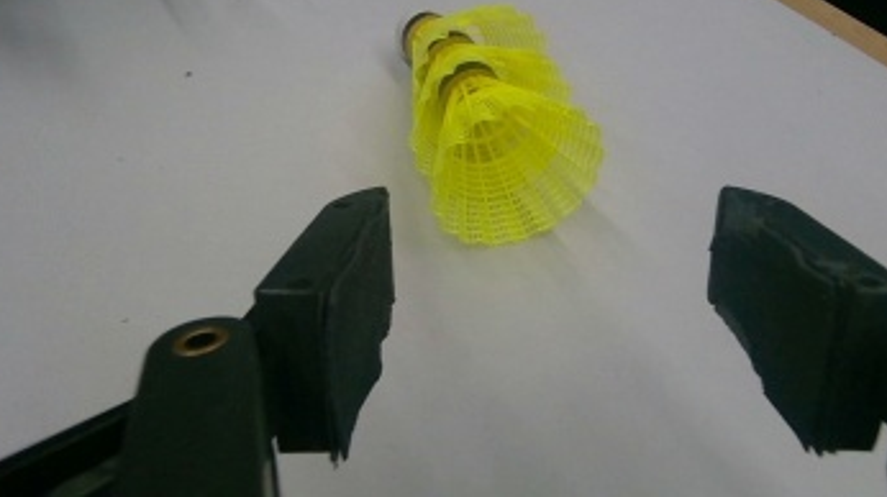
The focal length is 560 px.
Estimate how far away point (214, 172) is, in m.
0.215
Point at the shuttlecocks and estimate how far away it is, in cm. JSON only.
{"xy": [501, 134], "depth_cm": 21.8}
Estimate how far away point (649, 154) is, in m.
0.267
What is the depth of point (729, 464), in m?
0.173
